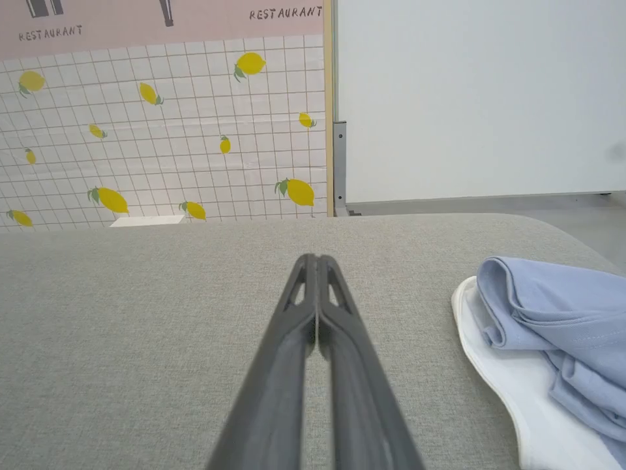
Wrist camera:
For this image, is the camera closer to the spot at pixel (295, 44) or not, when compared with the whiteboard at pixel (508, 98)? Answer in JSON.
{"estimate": true}
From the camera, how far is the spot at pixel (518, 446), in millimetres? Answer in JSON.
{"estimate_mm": 185}
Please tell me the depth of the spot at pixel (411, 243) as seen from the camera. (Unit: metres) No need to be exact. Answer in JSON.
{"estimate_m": 0.41}
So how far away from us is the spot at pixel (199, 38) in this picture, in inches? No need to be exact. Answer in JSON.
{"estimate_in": 31}
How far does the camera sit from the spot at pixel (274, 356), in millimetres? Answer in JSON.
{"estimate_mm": 68}
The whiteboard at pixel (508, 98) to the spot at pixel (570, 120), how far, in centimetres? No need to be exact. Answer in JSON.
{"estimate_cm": 24}
